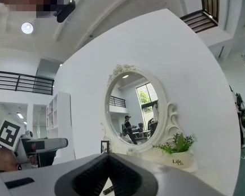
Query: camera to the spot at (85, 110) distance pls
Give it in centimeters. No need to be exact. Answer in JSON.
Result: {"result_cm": 104}
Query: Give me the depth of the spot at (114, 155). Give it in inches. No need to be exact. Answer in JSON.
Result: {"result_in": 3}
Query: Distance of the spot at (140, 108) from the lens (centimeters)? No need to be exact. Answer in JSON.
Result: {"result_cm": 64}
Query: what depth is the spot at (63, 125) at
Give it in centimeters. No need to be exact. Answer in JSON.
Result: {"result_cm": 118}
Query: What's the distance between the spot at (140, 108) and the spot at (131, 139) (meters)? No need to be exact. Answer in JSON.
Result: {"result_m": 0.26}
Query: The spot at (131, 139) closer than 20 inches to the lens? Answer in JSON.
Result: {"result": false}
